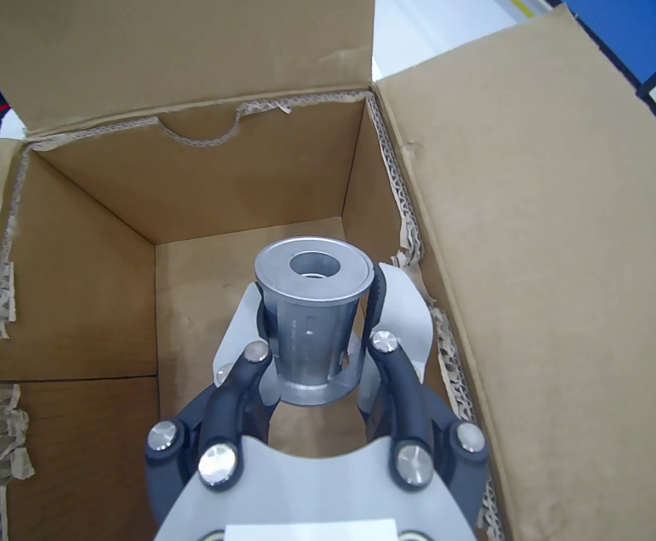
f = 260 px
Of the two, the spot at pixel (x=451, y=66) and the spot at pixel (x=197, y=248), the one nearest the camera is the spot at pixel (x=451, y=66).
The distance of the spot at pixel (x=382, y=380) from the spot at pixel (x=197, y=248) is about 0.278 m.
The z-distance from the camera to the spot at pixel (x=95, y=222) is 0.216 m.
Going straight from the spot at pixel (x=451, y=66) to the spot at pixel (x=174, y=343) covers 0.327 m.
Of the two, the spot at pixel (x=524, y=349) and the spot at pixel (x=441, y=8), the farther is the spot at pixel (x=441, y=8).
When the spot at pixel (x=174, y=343) and the spot at pixel (x=382, y=380) are compared by camera distance, the farther is the spot at pixel (x=174, y=343).
The straight-line distance between the spot at pixel (x=95, y=222) and the spot at pixel (x=441, y=8) is 2.252 m.
